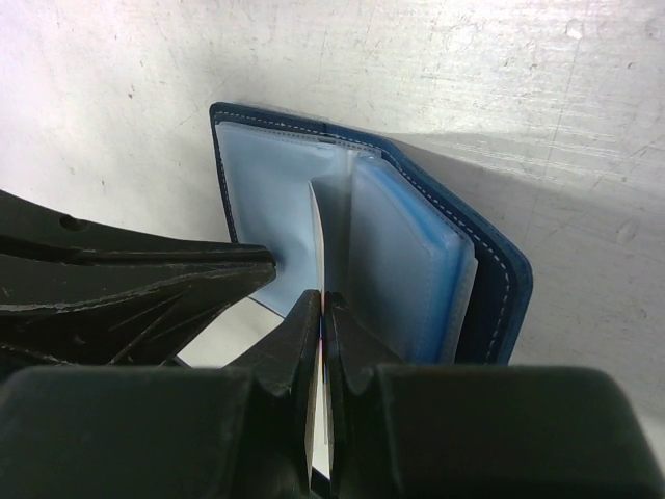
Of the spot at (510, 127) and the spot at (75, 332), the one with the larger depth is the spot at (75, 332).
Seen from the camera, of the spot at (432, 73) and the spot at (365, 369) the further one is the spot at (432, 73).
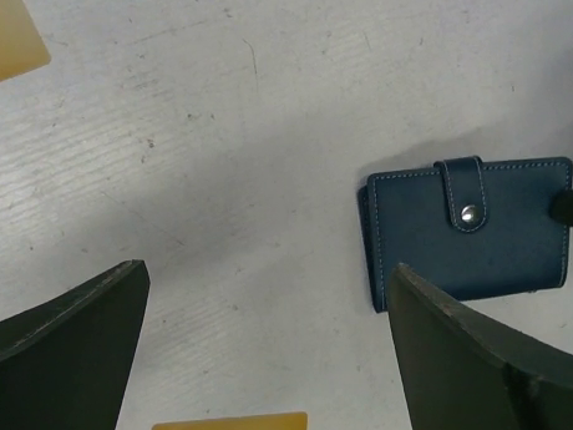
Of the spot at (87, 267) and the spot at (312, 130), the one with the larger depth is the spot at (312, 130).
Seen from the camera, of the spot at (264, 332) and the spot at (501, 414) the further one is the spot at (264, 332).
